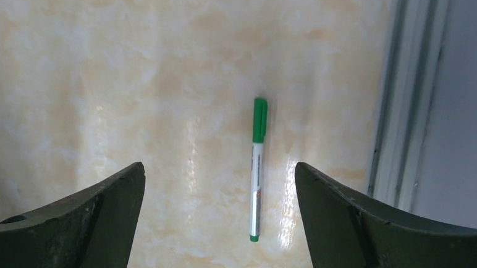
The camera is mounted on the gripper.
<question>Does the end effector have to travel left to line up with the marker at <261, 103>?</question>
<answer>no</answer>
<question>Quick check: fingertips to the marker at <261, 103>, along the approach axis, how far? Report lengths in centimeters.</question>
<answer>10 centimeters</answer>
